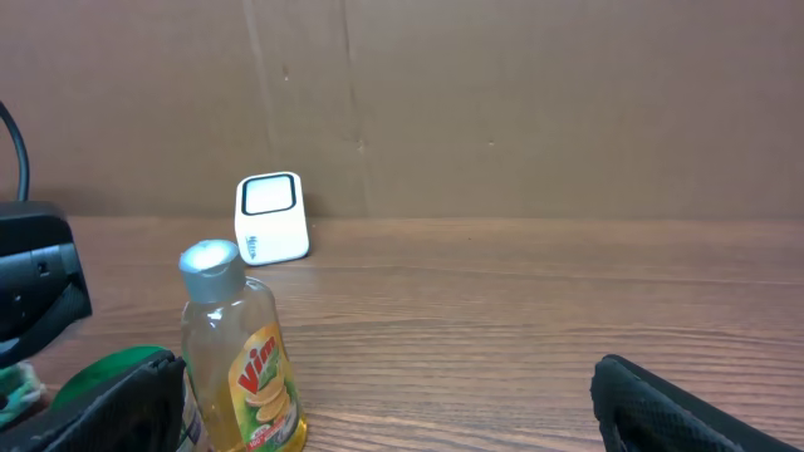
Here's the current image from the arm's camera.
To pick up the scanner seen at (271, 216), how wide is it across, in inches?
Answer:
I'd estimate 3.5in.
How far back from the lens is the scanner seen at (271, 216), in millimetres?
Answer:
Its depth is about 531mm.
